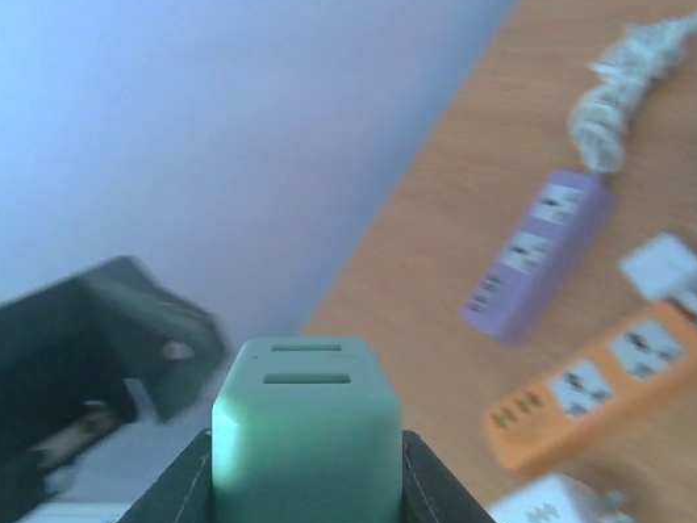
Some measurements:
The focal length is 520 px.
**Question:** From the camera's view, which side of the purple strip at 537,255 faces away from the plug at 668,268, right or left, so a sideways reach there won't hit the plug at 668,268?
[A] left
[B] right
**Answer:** A

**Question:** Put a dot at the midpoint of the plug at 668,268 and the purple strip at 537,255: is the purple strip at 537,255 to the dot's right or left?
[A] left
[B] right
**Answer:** A

